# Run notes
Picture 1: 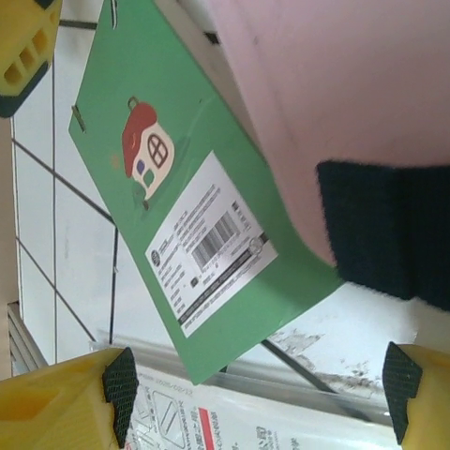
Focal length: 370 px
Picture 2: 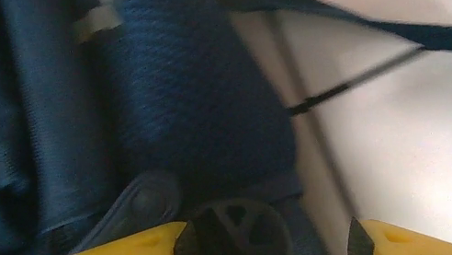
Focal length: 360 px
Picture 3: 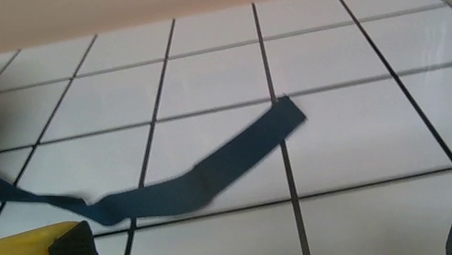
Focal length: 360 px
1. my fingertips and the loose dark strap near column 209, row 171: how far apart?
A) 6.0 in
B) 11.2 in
A)
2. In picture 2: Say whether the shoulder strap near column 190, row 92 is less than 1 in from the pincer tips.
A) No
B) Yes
A)
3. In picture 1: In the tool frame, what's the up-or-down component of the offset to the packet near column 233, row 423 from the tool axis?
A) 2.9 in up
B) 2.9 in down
B)
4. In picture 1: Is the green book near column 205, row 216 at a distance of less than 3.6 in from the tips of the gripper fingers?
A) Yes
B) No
A)
